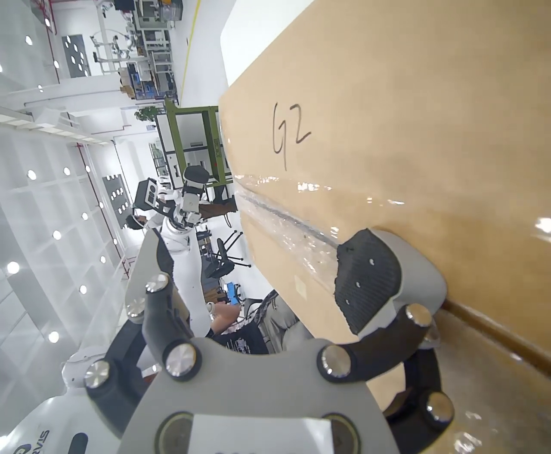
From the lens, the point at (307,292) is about 0.18 m away.
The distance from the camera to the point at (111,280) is 5.45 m.
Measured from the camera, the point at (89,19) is 4.59 m away.
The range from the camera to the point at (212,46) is 2.66 m.
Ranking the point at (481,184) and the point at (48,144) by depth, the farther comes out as the point at (48,144).
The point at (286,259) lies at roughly 0.21 m from the camera.
